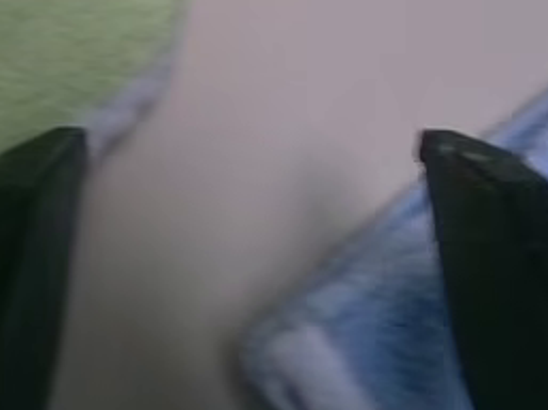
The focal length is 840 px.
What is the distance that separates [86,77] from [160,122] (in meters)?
0.017

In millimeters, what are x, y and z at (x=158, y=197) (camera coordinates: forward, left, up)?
(155, 21, 1)

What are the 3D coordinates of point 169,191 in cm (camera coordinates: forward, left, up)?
(15.7, 1.9, 0.3)

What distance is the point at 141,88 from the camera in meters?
0.154

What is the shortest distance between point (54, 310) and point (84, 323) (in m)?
0.040

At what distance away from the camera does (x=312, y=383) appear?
0.147 meters

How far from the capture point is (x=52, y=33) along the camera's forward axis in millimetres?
143

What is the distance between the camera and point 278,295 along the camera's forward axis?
170 mm

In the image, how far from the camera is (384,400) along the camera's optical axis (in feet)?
0.502

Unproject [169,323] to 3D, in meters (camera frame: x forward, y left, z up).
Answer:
(0.156, 0.019, -0.021)

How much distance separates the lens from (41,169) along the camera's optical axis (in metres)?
0.105

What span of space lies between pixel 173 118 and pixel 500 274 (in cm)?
7.4

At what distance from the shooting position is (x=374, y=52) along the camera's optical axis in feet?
0.628

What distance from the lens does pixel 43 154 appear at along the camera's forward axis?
0.110 meters

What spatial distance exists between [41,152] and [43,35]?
39mm

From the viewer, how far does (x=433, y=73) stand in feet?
0.667

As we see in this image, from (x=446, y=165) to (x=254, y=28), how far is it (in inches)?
2.62
